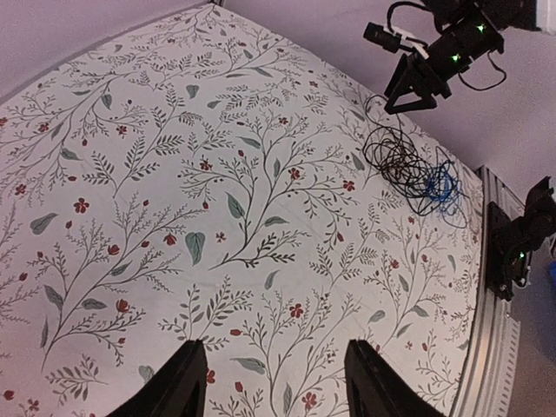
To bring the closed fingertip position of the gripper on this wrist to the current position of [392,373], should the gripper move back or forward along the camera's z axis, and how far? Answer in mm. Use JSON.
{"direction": "back", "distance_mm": 26}

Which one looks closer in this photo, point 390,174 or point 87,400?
point 87,400

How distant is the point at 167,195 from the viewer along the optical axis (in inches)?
11.42

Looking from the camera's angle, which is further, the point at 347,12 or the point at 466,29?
the point at 347,12

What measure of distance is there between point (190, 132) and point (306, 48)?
15.59 inches

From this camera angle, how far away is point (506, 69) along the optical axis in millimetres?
398

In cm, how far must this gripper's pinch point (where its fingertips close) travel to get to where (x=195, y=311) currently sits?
16.9

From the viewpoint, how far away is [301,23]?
1.820ft

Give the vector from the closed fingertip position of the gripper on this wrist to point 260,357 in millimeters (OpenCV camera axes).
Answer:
(-14, 83, 144)

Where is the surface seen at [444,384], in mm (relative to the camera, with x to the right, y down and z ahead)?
(202, 215, 269)

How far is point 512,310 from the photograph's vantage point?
36.1 centimetres

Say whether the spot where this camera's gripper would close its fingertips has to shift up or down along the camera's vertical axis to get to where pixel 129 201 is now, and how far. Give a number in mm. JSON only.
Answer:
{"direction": "up", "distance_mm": 55}

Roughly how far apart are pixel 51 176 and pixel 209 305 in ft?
0.712

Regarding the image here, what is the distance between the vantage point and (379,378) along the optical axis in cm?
6.6

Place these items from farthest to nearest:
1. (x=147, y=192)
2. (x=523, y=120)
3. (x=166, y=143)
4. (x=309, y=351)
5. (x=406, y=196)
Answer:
(x=523, y=120) > (x=406, y=196) > (x=166, y=143) > (x=147, y=192) > (x=309, y=351)

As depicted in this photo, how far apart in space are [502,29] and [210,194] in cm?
41.1

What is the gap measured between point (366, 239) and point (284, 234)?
104 mm

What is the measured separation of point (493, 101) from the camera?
0.454 m

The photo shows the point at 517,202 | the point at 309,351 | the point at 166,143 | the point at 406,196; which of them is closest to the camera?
the point at 309,351

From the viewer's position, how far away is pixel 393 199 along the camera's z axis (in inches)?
15.37

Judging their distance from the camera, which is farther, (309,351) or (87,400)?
(309,351)

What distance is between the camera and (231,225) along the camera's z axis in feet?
0.971

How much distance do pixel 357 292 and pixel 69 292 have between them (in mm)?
285

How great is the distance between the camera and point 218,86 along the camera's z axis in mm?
398

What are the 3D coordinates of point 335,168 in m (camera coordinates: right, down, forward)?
(0.080, -0.048, 0.384)

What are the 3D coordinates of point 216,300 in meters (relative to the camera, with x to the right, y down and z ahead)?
(-0.053, 0.086, 0.254)

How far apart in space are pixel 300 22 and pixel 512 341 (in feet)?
2.375
